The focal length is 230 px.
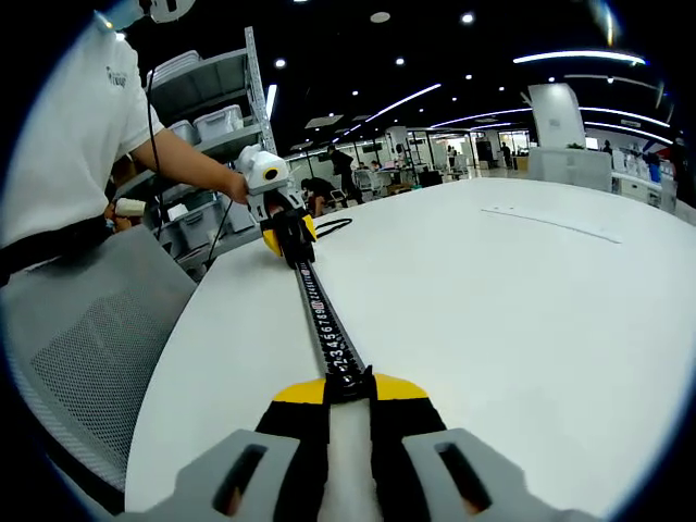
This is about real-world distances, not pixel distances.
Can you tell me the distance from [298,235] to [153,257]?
0.29 meters

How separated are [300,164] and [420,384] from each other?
5.98 metres

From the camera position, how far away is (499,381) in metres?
0.10

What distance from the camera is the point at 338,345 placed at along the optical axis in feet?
0.46

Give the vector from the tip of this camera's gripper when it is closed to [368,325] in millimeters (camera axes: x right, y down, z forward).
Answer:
(9, -17, 53)

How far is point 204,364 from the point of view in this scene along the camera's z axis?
16.6 centimetres

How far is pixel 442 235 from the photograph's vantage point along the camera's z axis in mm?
325

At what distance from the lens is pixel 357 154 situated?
5320 mm

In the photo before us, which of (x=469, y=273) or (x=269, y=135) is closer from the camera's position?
(x=469, y=273)

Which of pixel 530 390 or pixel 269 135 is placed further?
pixel 269 135

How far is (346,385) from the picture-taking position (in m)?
0.11

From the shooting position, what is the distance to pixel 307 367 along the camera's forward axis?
14.9 centimetres

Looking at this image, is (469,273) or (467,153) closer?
(469,273)

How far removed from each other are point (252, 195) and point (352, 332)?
31.5 cm

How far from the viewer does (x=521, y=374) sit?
0.310 ft

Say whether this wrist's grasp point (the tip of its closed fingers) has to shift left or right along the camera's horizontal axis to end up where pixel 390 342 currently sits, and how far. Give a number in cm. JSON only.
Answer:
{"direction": "right", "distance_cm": 2.4}

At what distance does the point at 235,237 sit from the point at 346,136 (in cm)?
540.6

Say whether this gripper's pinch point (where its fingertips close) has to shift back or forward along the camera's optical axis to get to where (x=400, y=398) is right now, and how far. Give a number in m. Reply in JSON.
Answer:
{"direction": "back", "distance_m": 0.043}

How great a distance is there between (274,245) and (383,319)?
24.6cm

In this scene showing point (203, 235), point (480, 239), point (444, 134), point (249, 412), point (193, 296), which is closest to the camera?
point (249, 412)

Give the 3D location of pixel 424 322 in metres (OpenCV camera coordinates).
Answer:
(0.055, 0.041, 0.164)

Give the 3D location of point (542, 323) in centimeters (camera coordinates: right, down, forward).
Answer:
(13.7, 3.9, 11.9)

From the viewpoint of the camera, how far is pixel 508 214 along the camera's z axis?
1.136 feet

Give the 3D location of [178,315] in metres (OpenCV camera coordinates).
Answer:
(-0.297, 0.081, 0.309)

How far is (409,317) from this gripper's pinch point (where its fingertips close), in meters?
0.07

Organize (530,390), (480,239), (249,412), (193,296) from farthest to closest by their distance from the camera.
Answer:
(193,296), (480,239), (249,412), (530,390)

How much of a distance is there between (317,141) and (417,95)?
2.80 meters
